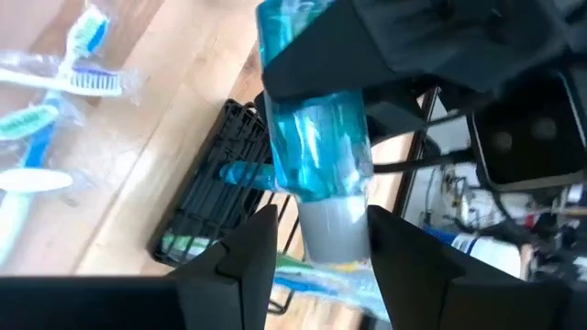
The camera is separated from the spot at (77, 237) by 208 mm.
From the viewpoint of this photo, the spot at (337, 105) is 95 mm away.
The spot at (337, 105) and the spot at (320, 123) sit about 8 mm from each other.
From the lens, the spot at (566, 181) is about 122 mm away.
A string stretched from the spot at (566, 181) to the spot at (127, 255) would measure 275 mm.
Seen from the camera, the spot at (387, 92) lies further off than the spot at (320, 123) by about 33 mm.
